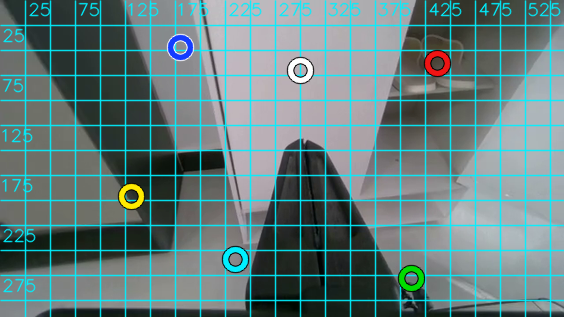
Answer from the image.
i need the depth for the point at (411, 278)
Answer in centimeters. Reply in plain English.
The distance between the lens and the point at (411, 278) is 64.1 cm.
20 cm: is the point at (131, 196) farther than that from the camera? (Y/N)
Y.
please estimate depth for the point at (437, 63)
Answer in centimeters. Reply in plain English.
The point at (437, 63) is at a depth of 54.2 cm.
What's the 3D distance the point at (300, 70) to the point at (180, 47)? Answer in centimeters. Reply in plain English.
The real-world distance between the point at (300, 70) and the point at (180, 47) is approximately 35.6 cm.
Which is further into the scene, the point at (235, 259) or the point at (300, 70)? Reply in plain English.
Between the point at (235, 259) and the point at (300, 70), the object deeper in the scene is the point at (235, 259).
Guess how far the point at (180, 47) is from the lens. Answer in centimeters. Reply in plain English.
In this image, the depth of the point at (180, 47) is roughly 61.4 cm.
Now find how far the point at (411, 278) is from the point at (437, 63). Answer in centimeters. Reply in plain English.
Straight-line distance, the point at (437, 63) to the point at (411, 278): 46.1 cm.
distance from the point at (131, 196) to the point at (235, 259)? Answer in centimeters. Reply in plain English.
The direct distance between the point at (131, 196) and the point at (235, 259) works out to 28.5 cm.
